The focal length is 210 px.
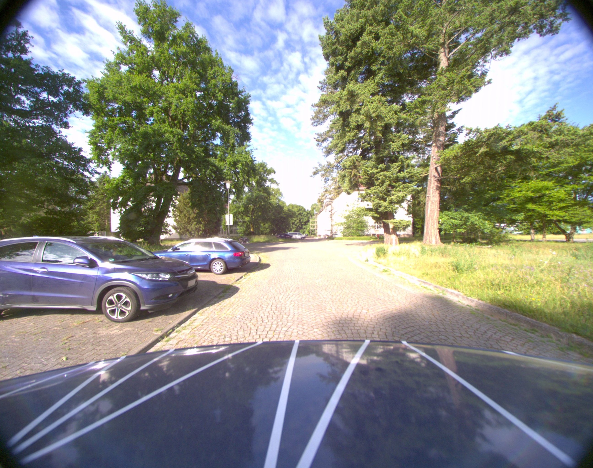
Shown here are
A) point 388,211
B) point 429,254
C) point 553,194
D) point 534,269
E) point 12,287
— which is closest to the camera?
point 12,287

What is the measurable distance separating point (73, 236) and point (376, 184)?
29439 millimetres

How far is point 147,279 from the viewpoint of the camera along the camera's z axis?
13.0 ft

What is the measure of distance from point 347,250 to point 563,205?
17934 mm

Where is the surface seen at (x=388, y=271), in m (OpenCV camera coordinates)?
(3.96, 1.53, 9.04)

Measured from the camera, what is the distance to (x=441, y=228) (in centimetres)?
1487

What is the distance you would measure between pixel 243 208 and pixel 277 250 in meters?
38.1

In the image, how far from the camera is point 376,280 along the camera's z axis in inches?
298

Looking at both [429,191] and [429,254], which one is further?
[429,191]

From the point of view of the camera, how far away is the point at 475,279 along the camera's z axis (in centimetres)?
613

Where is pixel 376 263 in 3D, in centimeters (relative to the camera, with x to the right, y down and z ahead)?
(406, 141, 1066)

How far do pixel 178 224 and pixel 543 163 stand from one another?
162 feet

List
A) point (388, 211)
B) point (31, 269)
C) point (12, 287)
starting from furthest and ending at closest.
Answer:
1. point (388, 211)
2. point (31, 269)
3. point (12, 287)

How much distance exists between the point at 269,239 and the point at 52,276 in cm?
3701

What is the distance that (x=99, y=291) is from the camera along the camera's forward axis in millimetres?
3693

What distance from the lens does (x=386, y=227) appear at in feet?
59.1

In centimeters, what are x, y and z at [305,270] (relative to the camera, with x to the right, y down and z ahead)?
(34, 158, 964)

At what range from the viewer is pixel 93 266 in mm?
3985

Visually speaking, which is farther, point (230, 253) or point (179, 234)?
point (179, 234)

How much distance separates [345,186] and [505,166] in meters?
9.61

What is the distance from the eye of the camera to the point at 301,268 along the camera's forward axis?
10269 millimetres

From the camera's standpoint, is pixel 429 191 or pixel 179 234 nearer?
pixel 429 191

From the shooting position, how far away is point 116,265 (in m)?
5.29
